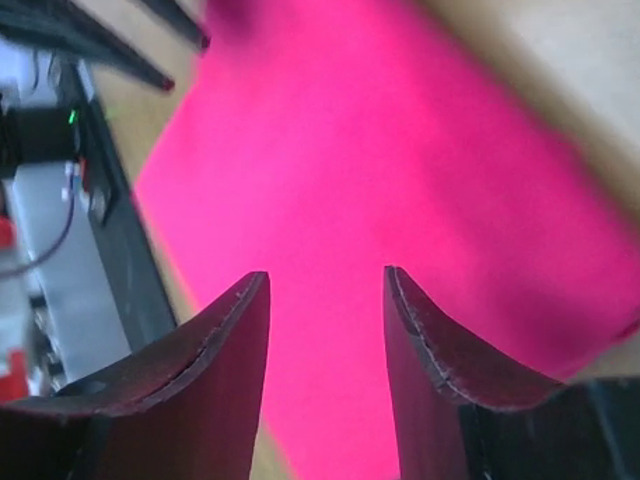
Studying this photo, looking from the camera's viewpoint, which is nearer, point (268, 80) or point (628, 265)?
point (628, 265)

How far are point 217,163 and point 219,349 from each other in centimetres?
19.7

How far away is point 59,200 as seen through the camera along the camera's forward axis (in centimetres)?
69.2

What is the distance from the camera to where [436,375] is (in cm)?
7.8

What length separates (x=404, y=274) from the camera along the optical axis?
0.14m

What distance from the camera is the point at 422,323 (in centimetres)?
10.1

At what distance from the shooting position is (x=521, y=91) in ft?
0.53

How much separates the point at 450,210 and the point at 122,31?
34.8cm

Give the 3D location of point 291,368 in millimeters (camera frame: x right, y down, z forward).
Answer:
(-12, 58, 257)

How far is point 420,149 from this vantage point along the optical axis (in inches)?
7.01

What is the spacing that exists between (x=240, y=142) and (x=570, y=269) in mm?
166

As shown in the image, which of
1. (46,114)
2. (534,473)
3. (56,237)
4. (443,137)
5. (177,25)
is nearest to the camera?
(534,473)

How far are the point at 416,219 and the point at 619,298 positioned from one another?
0.07 metres

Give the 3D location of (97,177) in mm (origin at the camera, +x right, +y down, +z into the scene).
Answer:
(-213, -61, 536)

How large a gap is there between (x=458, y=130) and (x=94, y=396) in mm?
129

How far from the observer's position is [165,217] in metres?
0.32

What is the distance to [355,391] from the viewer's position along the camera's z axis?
23.2 centimetres

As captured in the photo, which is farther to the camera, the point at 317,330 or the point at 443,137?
the point at 317,330

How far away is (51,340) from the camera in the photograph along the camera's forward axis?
86.7cm

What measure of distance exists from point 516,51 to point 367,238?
85 mm

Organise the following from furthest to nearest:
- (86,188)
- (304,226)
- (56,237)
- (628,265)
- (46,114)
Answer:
(56,237) → (86,188) → (46,114) → (304,226) → (628,265)

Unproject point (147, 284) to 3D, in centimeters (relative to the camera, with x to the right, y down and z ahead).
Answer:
(-14.8, 3.8, 48.7)

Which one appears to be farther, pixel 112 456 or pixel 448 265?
pixel 448 265
